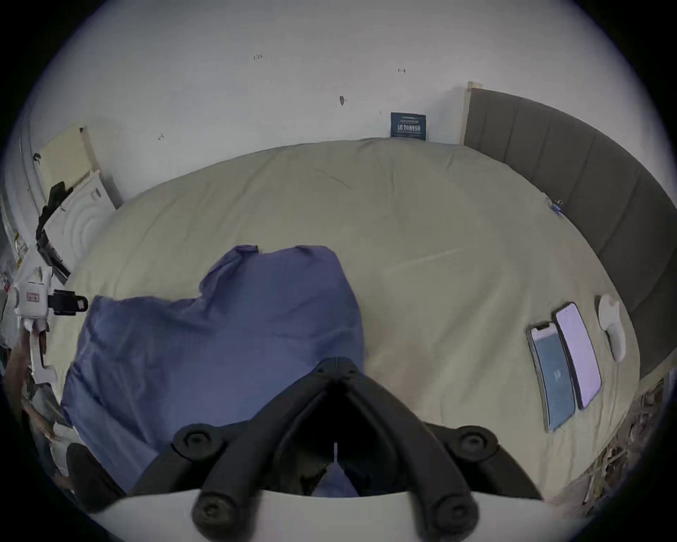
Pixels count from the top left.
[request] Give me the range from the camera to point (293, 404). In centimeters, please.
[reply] Roughly 6.2 centimeters from the viewpoint.
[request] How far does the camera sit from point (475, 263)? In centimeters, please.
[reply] Depth: 24.1 centimeters.
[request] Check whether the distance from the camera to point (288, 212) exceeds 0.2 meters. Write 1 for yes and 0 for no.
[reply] 1
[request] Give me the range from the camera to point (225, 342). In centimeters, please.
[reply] Maybe 18.4 centimeters.
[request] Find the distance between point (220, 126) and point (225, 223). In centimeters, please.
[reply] Estimated: 76.4 centimeters.
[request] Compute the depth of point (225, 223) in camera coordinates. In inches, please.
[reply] The camera is 13.7 inches from point (225, 223).
